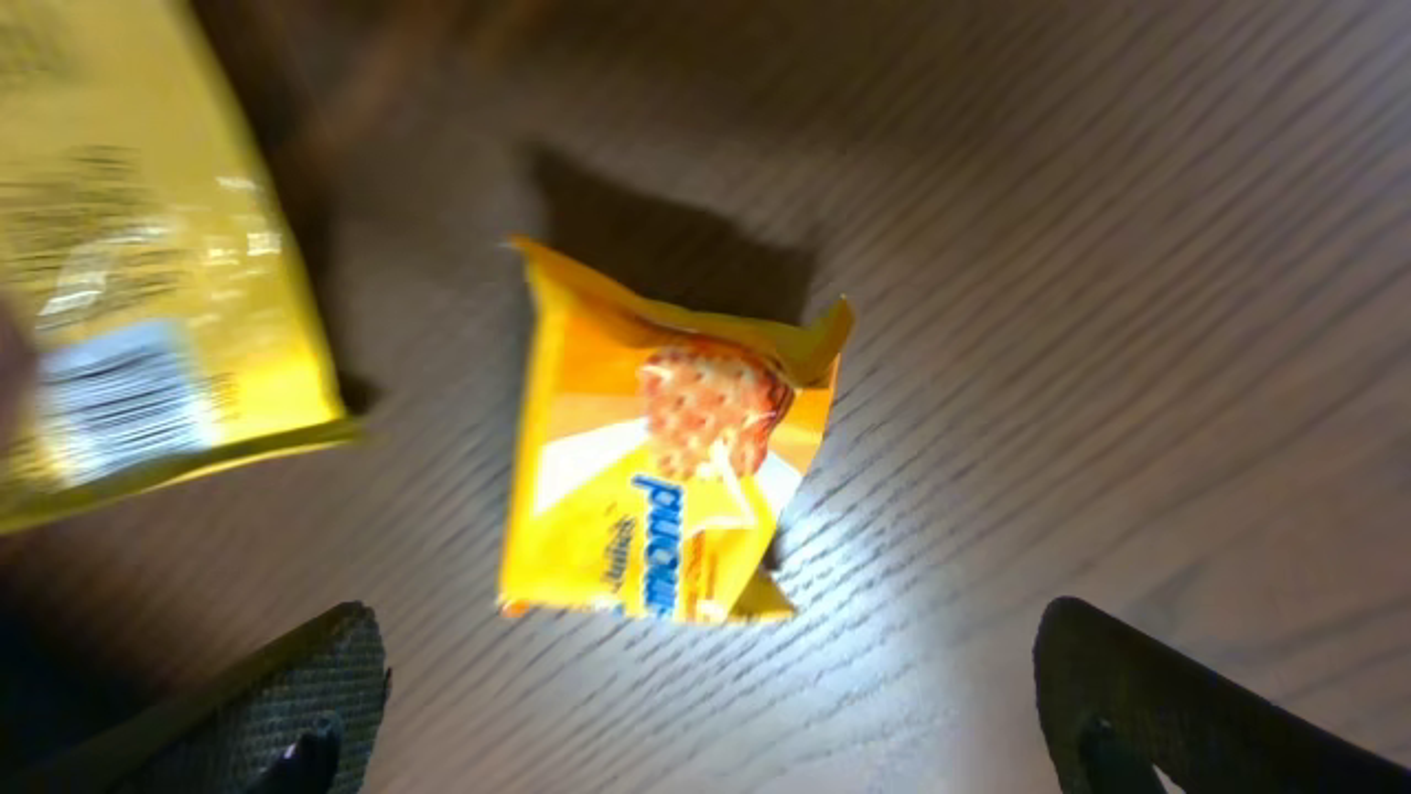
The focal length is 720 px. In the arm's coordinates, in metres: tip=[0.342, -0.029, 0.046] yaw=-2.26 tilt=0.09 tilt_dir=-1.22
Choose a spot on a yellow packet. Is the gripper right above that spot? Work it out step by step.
Yellow packet: at (677, 398)
Where the gripper would land: (689, 525)
Offset right in the image ≈ -0.002 m
Offset up in the image ≈ 0.024 m
Image right, in the arm's axes = (cos(yaw), sin(yaw)) = (cos(-2.26), sin(-2.26)) = (-0.636, -0.772)
Image up, in the arm's axes = (-sin(yaw), cos(yaw)) = (0.772, -0.636)
Move = offset right * image right + offset up * image up = -0.002 * (-0.636, -0.772) + 0.024 * (0.772, -0.636) = (0.020, -0.014) m
Goal = tip + move = (0.342, -0.029) + (0.020, -0.014) = (0.362, -0.043) m
Distance to move = sqrt(0.020^2 + (-0.014)^2) = 0.024 m
Lined up (within 0.02 m)? 0.024 >= 0.02, so no
